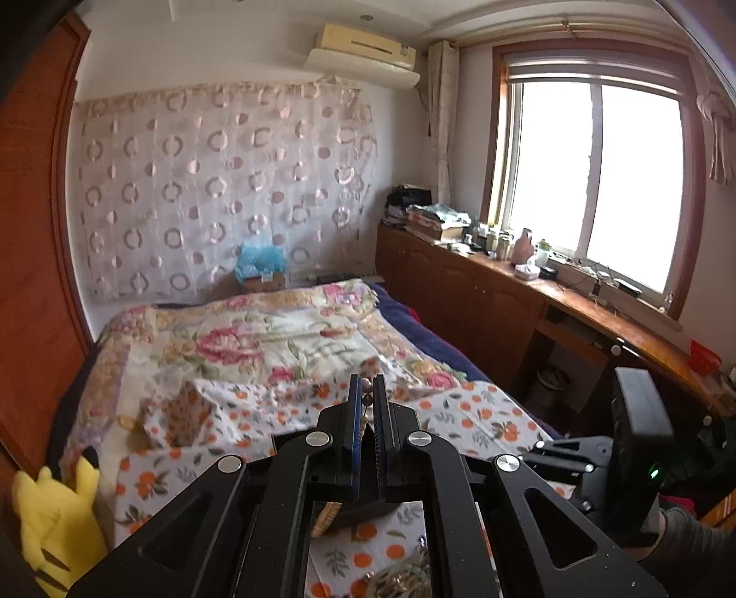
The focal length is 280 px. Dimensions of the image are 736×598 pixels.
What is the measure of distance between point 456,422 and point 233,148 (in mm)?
1965

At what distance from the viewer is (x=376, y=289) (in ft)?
5.233

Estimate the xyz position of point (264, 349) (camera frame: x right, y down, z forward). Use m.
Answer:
(-0.392, 0.138, 1.024)

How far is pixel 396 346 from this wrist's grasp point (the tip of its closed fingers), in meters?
1.012

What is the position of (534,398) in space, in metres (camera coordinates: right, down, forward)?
(1.015, 0.519, 1.452)

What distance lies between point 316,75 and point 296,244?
4.372ft

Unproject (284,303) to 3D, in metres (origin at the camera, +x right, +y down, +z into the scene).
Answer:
(-0.406, -0.048, 1.344)

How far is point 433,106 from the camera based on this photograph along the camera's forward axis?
68.28 inches

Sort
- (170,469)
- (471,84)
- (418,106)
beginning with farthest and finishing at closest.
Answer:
(418,106)
(471,84)
(170,469)

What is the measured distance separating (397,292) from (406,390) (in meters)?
1.537

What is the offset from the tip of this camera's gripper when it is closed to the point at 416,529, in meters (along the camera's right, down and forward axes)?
(0.059, 0.226, 0.135)

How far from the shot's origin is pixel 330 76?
60.38 inches

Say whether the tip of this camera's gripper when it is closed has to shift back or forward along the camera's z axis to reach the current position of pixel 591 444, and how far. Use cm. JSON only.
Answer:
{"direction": "forward", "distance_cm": 3.4}

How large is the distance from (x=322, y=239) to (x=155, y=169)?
137.4cm

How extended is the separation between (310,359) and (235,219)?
1.323 metres

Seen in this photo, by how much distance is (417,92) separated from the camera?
1.865 m

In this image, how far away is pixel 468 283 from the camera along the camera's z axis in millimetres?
1590

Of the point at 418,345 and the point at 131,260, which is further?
the point at 131,260

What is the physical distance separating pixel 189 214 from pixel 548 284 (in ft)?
7.328

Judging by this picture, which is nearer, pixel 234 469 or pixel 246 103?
pixel 234 469

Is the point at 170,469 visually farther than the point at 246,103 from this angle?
No

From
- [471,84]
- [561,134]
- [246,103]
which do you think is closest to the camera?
[561,134]

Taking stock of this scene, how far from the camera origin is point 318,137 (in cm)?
173.5

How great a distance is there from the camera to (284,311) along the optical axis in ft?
4.276

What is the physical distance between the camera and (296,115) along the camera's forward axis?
1.581m

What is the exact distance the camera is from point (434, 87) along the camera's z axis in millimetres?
1647

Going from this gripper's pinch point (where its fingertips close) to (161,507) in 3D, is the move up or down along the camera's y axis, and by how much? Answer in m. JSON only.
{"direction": "down", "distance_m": 0.213}
